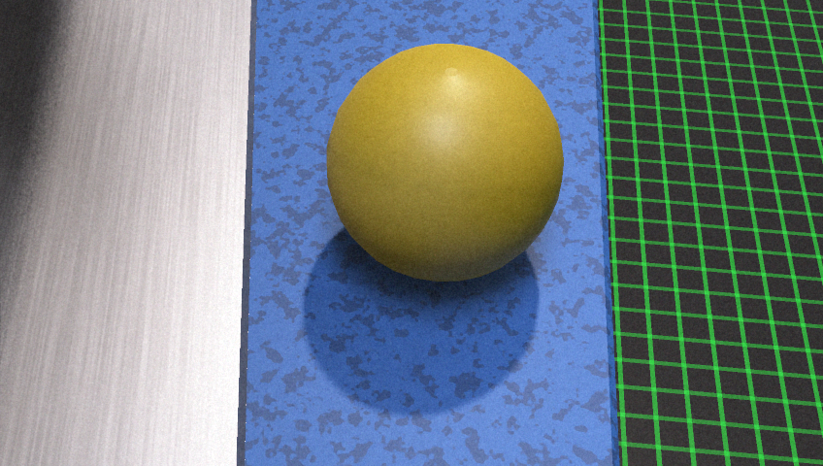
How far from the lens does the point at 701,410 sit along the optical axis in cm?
120.5

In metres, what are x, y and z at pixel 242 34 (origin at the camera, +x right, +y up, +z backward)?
(-0.049, 0.057, -0.301)

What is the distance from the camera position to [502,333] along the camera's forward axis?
25.5 centimetres

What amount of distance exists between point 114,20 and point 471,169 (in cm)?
13.5

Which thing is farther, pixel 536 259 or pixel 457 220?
pixel 536 259

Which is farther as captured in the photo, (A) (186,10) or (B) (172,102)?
(A) (186,10)

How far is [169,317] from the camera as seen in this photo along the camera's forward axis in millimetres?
234

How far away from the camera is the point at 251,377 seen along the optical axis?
0.802 feet

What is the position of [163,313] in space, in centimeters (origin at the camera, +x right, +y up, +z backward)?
(-5.6, -1.8, -23.5)

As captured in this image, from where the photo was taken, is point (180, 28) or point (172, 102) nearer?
point (172, 102)

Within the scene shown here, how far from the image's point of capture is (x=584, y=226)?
0.914 feet

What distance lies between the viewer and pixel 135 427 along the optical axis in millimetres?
215

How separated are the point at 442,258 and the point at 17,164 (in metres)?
0.112

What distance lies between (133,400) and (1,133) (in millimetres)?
93

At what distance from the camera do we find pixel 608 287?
10.49 inches

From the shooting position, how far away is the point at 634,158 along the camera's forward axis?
1473mm

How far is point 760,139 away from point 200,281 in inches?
54.65
